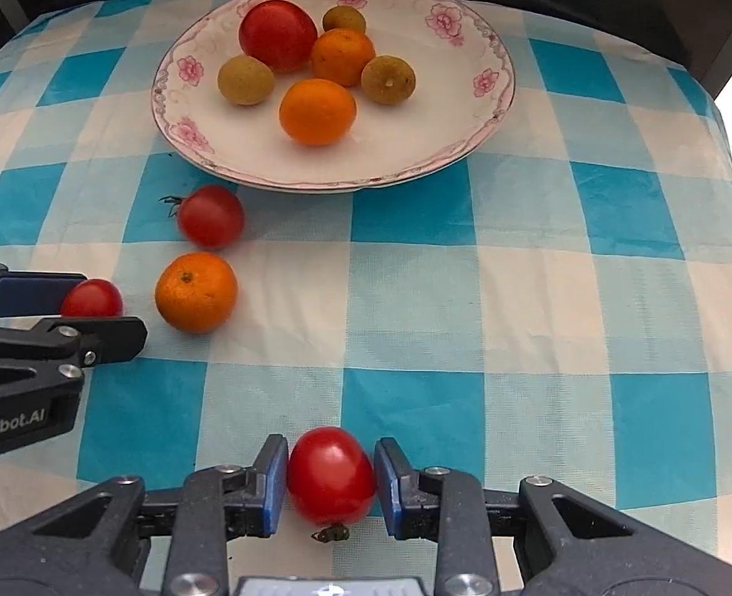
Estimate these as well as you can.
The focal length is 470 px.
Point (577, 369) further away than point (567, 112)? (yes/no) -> no
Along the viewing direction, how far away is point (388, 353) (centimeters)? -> 17.9
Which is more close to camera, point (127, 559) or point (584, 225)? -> point (127, 559)
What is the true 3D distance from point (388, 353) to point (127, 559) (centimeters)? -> 12.9
